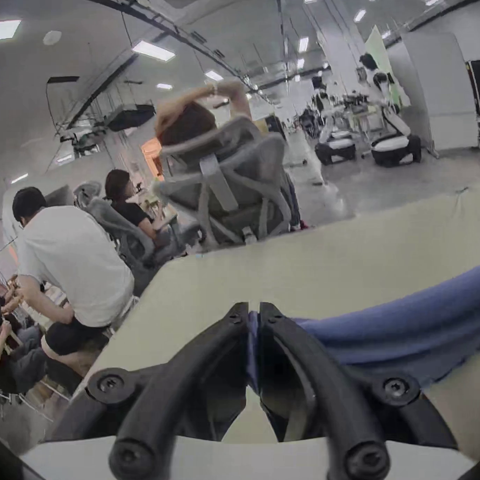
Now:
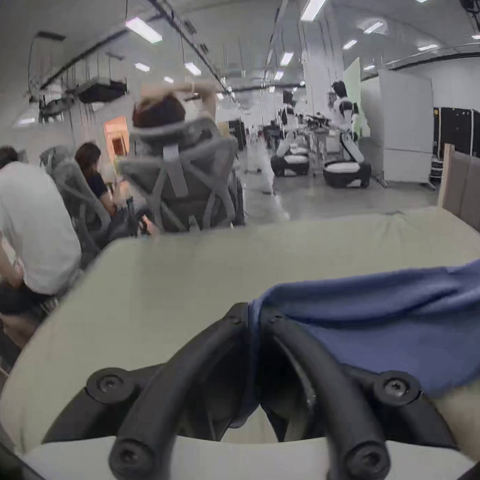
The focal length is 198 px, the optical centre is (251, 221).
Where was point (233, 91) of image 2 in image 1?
[259, 88]
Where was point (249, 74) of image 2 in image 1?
[271, 69]
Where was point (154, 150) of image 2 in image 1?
[189, 165]
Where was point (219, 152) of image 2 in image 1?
[265, 152]
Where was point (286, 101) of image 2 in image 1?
[317, 86]
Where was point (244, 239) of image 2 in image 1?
[306, 242]
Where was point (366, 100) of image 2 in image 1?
[396, 68]
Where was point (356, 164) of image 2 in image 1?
[404, 137]
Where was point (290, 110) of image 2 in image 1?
[324, 94]
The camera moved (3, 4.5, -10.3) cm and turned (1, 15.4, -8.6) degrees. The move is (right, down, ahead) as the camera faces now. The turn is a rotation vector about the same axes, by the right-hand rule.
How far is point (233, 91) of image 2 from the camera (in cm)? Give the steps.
Same point in image 1: (259, 88)
Lens distortion: too large to triangulate
Depth ≈ 610.5 cm
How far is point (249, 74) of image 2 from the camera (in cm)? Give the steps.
Same point in image 1: (271, 69)
Lens distortion: too large to triangulate
Depth ≈ 576.0 cm
